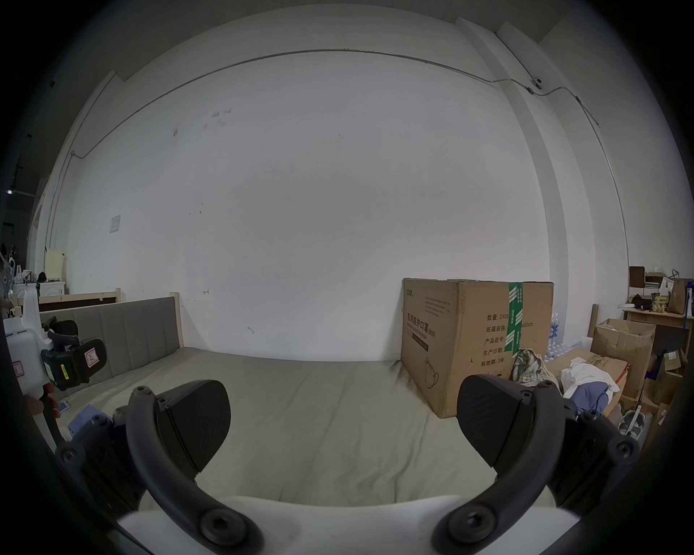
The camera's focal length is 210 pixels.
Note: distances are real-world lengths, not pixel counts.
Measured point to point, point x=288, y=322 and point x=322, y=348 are 25.0 centimetres apart.
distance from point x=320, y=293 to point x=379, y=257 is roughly 40.1 centimetres
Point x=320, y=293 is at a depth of 116.5 centimetres.
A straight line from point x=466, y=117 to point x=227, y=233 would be 202.2 centimetres long.
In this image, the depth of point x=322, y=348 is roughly 116.6 centimetres.
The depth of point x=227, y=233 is 114.8 centimetres.
